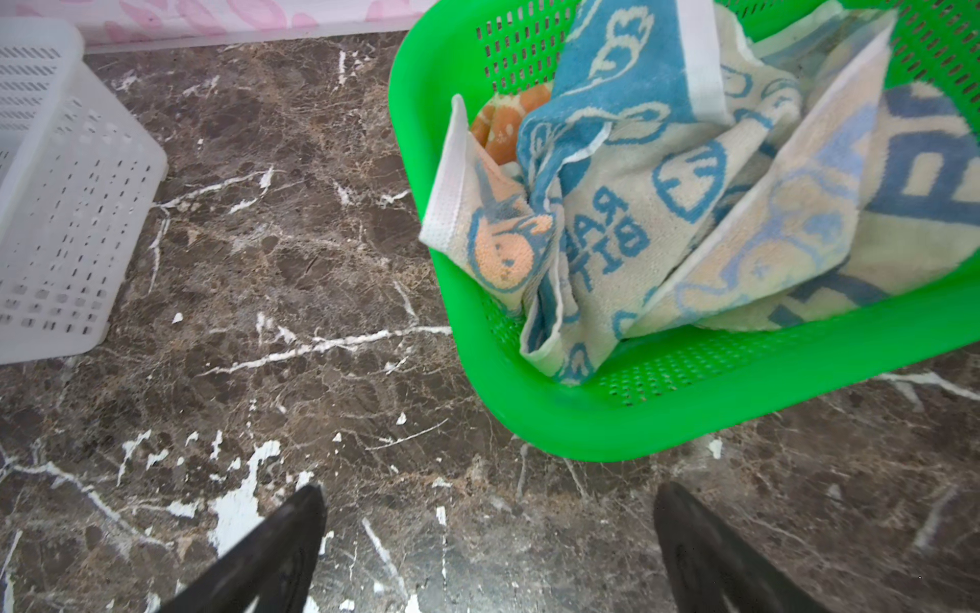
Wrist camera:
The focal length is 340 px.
In image terms, the vertical direction the white perforated plastic basket at 83,164 must move to reach the green basket at 682,381 is down.
the depth move for the green basket at 682,381 to reach the white perforated plastic basket at 83,164, relative to the camera, is farther
To place the little orange cloth at 495,126 at the white perforated plastic basket at 83,164, the robot would have to move it horizontally to the left in the image.
Relative to the green basket at 682,381, the little orange cloth at 495,126 in camera depth is farther.
The answer for where the little orange cloth at 495,126 is vertically in the image relative to the green basket at 682,381 is up.
The sideways direction that takes the gripper away from the green basket at 682,381 is left.
